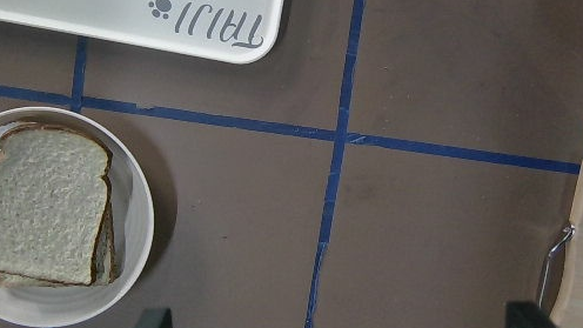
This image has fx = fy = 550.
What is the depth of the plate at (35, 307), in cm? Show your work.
Real span ≈ 19.8 cm
Edges: (41, 107), (41, 326)
Apparent span = 326 − 107 = 219 px
Distance = focal length × real span / apparent span = 550 × 19.8 / 219 = 49.7 cm
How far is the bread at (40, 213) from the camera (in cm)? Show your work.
Real span ≈ 13.4 cm
Edges: (29, 276), (56, 125)
Apparent span = √((56 − 29)² + (276 − 125)²) = 153 px
Distance = focal length × real span / apparent span = 550 × 13.4 / 153 = 48.2 cm
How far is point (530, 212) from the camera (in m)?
0.517
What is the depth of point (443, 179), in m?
0.513
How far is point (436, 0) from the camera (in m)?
0.499
